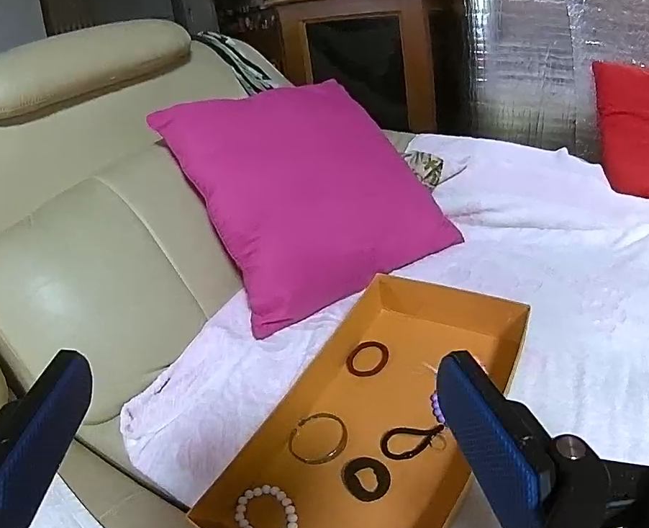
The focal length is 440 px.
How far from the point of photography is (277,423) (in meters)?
0.429

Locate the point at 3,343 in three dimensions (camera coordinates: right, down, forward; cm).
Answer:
(-43.2, 11.9, 48.2)

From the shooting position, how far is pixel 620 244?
2.214ft

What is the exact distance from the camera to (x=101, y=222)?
0.546 m

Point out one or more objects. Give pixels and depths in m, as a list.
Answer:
- cream sofa (60, 256): 0.502 m

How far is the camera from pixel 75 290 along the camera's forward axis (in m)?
0.502

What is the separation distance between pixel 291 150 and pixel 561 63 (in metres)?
0.915

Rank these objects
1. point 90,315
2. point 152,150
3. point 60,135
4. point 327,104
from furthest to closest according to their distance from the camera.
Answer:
point 327,104
point 152,150
point 60,135
point 90,315

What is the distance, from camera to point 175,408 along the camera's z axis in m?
0.506

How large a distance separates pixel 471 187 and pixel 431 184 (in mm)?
87

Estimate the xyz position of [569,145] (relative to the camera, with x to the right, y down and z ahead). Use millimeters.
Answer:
(744, -330, 1144)

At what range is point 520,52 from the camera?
107.2 centimetres

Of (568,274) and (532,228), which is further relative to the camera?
(532,228)

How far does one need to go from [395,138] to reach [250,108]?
469 mm

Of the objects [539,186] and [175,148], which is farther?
[539,186]

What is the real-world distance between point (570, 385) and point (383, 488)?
244 mm

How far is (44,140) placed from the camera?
0.563m

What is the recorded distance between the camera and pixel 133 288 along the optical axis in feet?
1.787
